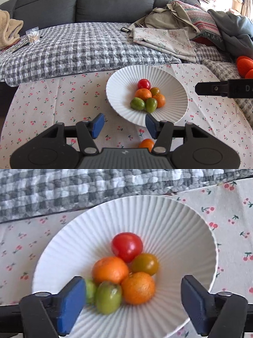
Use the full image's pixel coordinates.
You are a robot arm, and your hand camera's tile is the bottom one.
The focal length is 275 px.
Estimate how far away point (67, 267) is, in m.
0.33
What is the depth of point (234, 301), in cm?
8.8
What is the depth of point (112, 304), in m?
0.27
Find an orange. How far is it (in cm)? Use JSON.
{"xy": [110, 269], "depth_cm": 29.6}
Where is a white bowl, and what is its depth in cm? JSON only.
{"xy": [133, 215], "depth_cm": 36.2}
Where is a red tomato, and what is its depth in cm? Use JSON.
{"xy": [127, 246], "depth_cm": 31.9}
